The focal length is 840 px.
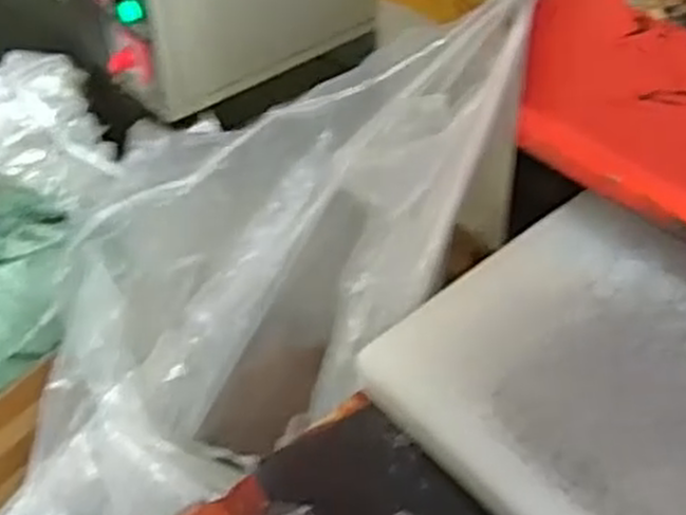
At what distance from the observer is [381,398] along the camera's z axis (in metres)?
0.64

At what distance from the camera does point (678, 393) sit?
602 mm

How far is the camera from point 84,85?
1408 mm

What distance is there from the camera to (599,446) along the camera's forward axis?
577 mm

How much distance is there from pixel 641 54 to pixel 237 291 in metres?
0.38

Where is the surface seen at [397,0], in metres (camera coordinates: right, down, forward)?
(0.051, -0.238, 0.757)

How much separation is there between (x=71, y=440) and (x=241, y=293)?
0.681 feet

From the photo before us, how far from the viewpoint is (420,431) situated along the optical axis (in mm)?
621

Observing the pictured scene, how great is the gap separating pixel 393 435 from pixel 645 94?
318 mm

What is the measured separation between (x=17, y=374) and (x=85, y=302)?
441 mm

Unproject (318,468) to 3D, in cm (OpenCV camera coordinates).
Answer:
(-1.5, 14.0, 60.1)

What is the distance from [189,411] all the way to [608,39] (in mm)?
475

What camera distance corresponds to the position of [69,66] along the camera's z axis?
139.4cm

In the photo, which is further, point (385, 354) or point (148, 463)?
point (148, 463)

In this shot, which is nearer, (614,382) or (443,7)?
(614,382)

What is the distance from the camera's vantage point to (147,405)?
2.578 feet

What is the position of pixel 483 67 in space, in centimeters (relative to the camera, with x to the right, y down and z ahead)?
(11.3, -15.3, 65.6)

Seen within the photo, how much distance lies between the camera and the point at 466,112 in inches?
25.75

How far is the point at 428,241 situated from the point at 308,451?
190mm

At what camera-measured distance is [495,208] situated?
2.615ft
